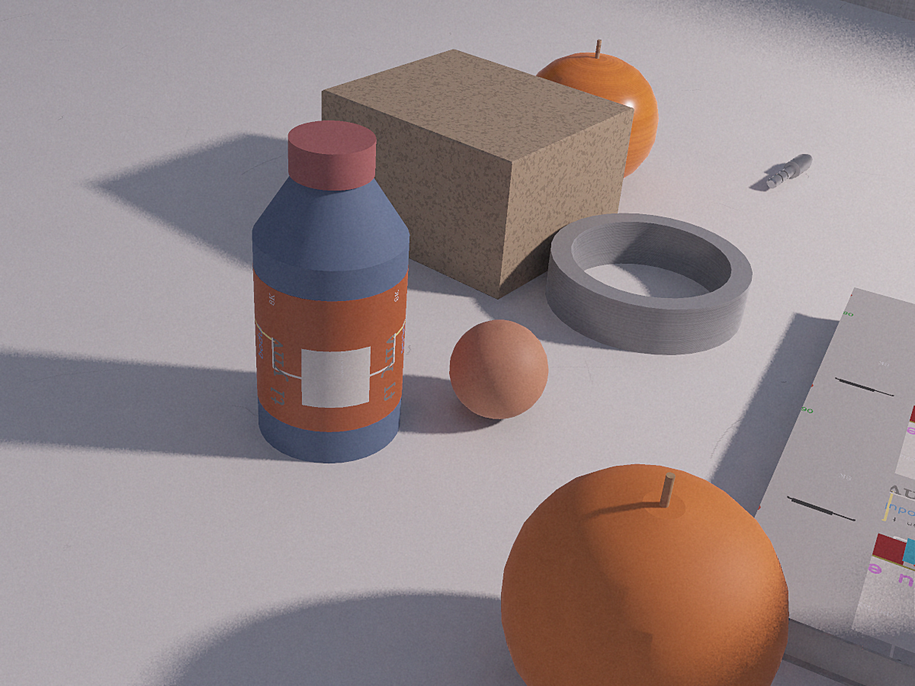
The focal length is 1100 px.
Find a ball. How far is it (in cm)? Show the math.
Position in the image: (499, 369)
Edge pixels: (454, 347), (542, 391)
Span in the image = sqrt((542 - 454)**2 + (391 - 347)**2) = 98 px
Actual span ~ 3.9 cm
Distance from the camera = focal length * actual span / span in the image = 1100 * 3.9 / 98 = 43.8 cm
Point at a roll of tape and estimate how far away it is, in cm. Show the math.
Position in the image: (644, 314)
Edge pixels: (548, 267), (746, 300)
Span in the image = sqrt((746 - 548)**2 + (300 - 267)**2) = 201 px
Actual span ~ 9.2 cm
Distance from the camera = focal length * actual span / span in the image = 1100 * 9.2 / 201 = 50.3 cm
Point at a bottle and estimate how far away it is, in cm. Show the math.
Position in the image: (330, 300)
Edge pixels: (330, 120), (330, 463)
Span in the image = 463 - 120 = 343 px
Actual span ~ 12.7 cm
Distance from the camera = focal length * actual span / span in the image = 1100 * 12.7 / 343 = 40.7 cm
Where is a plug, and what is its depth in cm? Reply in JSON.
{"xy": [791, 170], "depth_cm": 66.9}
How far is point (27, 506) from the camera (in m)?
0.39
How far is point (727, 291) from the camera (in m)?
0.50
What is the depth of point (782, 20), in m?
0.98
